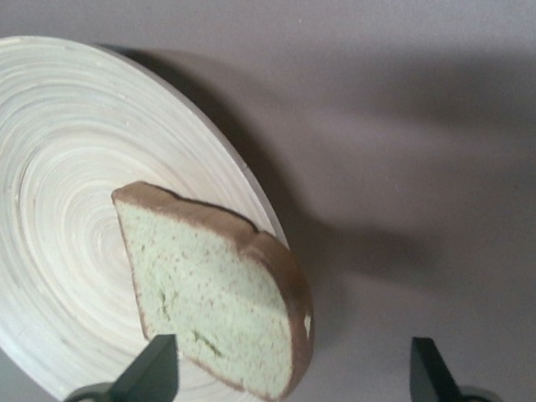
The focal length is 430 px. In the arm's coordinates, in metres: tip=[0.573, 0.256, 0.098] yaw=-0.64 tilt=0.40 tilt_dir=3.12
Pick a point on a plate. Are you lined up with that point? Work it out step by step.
Plate: pixel (73, 123)
Going straight down, the gripper lands at: (360, 243)
Error right in the picture ≈ -0.175 m
Error up in the picture ≈ 0.068 m
Picture right, in the arm's axes = (cos(yaw), sin(yaw)) = (cos(-0.64), sin(-0.64)) = (0.802, -0.597)
Picture up, in the arm's axes = (-sin(yaw), cos(yaw)) = (0.597, 0.802)
Move = error right × picture right + error up × picture up = -0.175 × (0.802, -0.597) + 0.068 × (0.597, 0.802) = (-0.100, 0.159) m
Target = tip + move = (0.573, 0.256) + (-0.100, 0.159) = (0.473, 0.415) m
Length of the move = √((-0.100)² + 0.159²) = 0.188 m
Lined up (within 0.02 m)? 0.188 ≥ 0.02, so no
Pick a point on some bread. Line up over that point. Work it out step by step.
Bread: pixel (217, 282)
Going straight down, the gripper lands at: (360, 243)
Error right in the picture ≈ -0.069 m
Error up in the picture ≈ -0.011 m
Picture right, in the arm's axes = (cos(yaw), sin(yaw)) = (cos(-0.64), sin(-0.64)) = (0.802, -0.597)
Picture up, in the arm's axes = (-sin(yaw), cos(yaw)) = (0.597, 0.802)
Move = error right × picture right + error up × picture up = -0.069 × (0.802, -0.597) + (-0.011) × (0.597, 0.802) = (-0.062, 0.032) m
Target = tip + move = (0.573, 0.256) + (-0.062, 0.032) = (0.511, 0.288) m
Length of the move = √((-0.062)² + 0.032²) = 0.070 m
Lined up already (within 0.02 m)? 0.070 ≥ 0.02, so no
